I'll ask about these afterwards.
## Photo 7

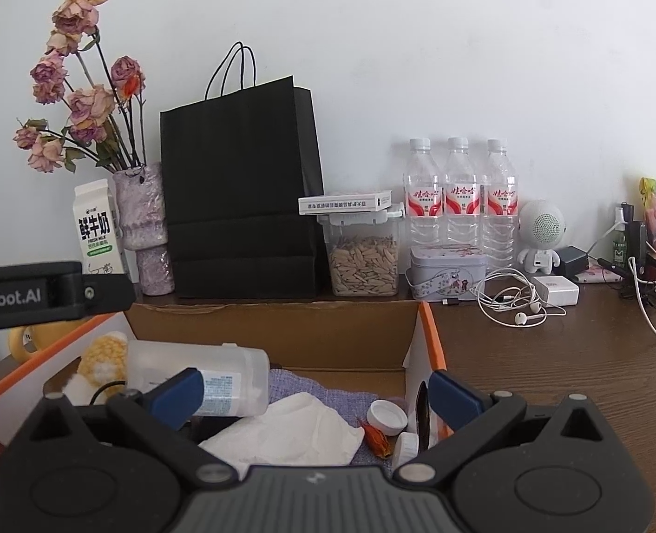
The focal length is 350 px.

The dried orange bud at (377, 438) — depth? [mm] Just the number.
205
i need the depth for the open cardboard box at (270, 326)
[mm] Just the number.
315
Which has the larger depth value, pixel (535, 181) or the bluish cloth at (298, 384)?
pixel (535, 181)
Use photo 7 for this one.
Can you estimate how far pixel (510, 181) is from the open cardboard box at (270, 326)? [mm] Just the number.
420
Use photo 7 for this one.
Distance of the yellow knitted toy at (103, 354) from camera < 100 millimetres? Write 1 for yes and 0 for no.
0
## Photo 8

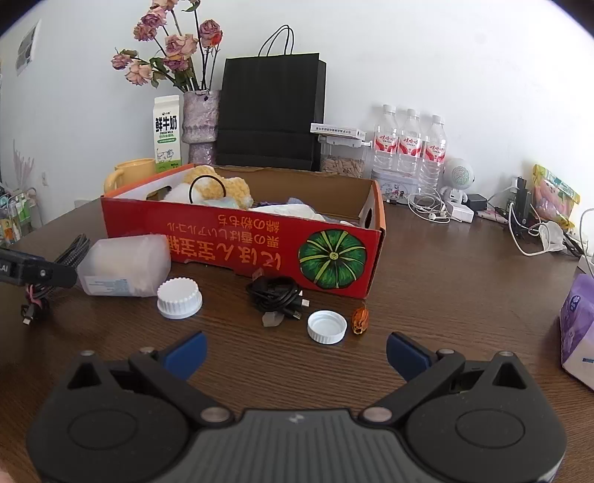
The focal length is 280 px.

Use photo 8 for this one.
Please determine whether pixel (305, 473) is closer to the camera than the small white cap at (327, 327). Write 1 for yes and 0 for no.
1
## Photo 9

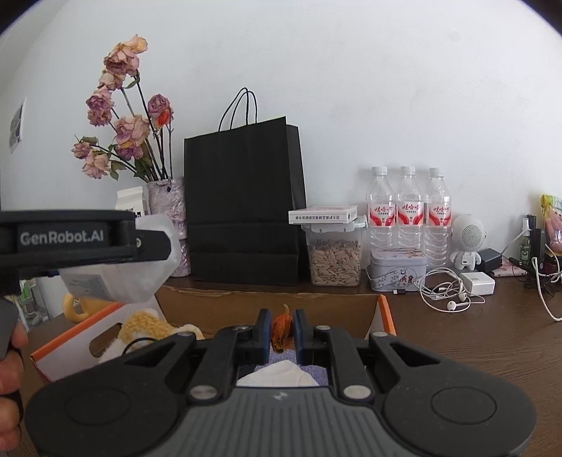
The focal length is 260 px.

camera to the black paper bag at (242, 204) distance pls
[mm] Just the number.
511
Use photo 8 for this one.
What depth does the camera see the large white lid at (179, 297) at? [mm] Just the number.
212
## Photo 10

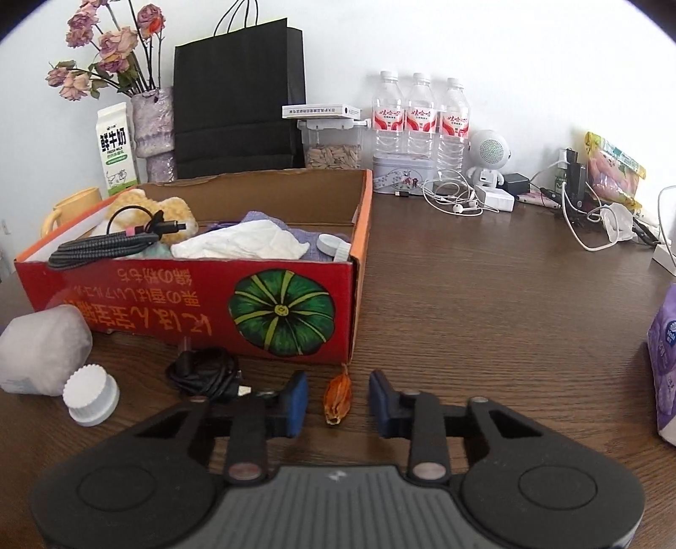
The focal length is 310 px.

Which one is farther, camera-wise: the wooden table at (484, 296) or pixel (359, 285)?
wooden table at (484, 296)
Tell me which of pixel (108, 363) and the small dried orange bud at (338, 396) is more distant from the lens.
pixel (108, 363)
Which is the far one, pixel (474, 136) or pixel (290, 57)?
pixel (474, 136)
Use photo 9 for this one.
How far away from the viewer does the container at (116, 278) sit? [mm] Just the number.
129
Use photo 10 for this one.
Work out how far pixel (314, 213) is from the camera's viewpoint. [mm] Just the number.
362
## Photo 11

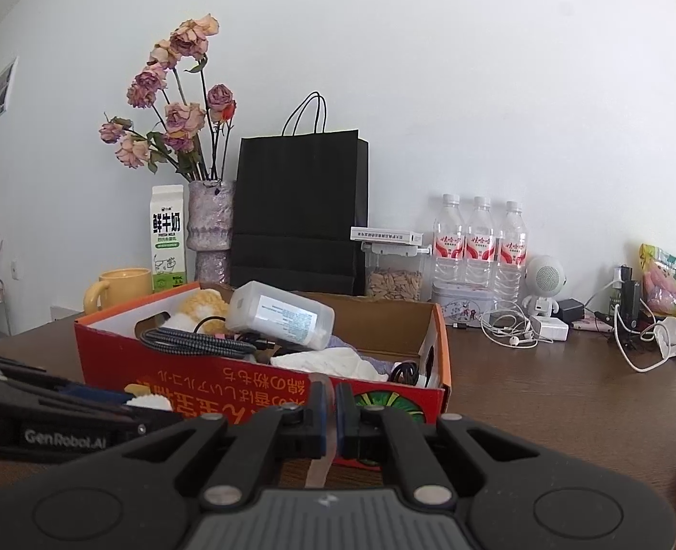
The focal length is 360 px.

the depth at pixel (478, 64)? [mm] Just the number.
621
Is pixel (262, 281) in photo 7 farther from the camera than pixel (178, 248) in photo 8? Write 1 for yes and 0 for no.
1
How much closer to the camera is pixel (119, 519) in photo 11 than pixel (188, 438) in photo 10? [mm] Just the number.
26
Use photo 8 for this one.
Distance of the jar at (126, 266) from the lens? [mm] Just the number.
210
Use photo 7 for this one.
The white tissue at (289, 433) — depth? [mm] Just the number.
187
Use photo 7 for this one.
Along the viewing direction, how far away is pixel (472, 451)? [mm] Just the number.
59
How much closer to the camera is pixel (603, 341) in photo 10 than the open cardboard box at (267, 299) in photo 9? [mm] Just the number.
117
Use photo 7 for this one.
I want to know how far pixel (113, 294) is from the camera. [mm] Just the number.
136
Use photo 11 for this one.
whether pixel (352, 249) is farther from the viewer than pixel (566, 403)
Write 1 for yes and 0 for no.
1
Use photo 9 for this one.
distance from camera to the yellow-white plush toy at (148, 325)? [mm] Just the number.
230
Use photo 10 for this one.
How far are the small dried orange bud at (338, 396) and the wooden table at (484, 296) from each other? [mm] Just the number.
166
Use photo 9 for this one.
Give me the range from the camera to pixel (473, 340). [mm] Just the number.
262
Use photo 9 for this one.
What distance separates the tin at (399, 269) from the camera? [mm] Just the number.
432
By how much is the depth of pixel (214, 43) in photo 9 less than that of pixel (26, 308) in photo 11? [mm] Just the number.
643
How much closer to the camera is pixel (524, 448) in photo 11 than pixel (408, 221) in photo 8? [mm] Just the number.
410
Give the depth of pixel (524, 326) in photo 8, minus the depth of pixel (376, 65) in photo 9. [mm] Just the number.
-222
